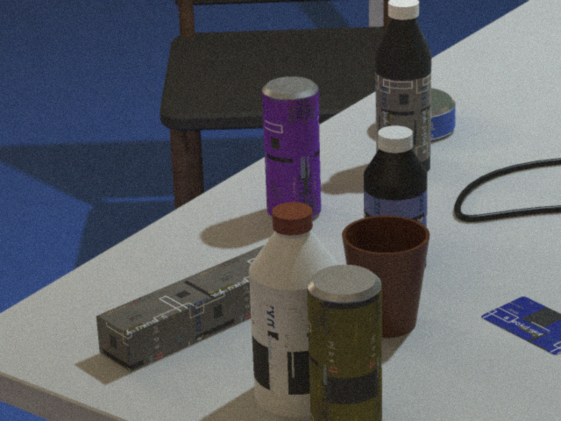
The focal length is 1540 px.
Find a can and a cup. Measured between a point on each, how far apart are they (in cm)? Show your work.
Can: at (292, 142), depth ≈ 144.8 cm
Cup: at (391, 267), depth ≈ 124.8 cm
Offset across the image ≈ 13.5 cm
Depth offset = 144.8 - 124.8 = 20.0 cm
Total distance = sqrt(offset across the image^2 + depth offset^2) = sqrt(13.5^2 + 20.0^2) = 24.1 cm
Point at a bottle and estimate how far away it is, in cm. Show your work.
Position in the image: (284, 310)
Opposite edges: (266, 410), (305, 205)
Apparent span = sqrt((305 - 266)^2 + (410 - 205)^2) = 209 px
Actual span ≈ 16.6 cm
Depth = focal length * actual span / apparent span = 1540 * 16.6 / 209 = 122.3 cm
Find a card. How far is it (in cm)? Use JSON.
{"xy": [529, 323], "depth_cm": 130.0}
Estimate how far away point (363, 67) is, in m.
2.699
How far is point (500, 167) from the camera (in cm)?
159.3
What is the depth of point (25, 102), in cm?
387.1
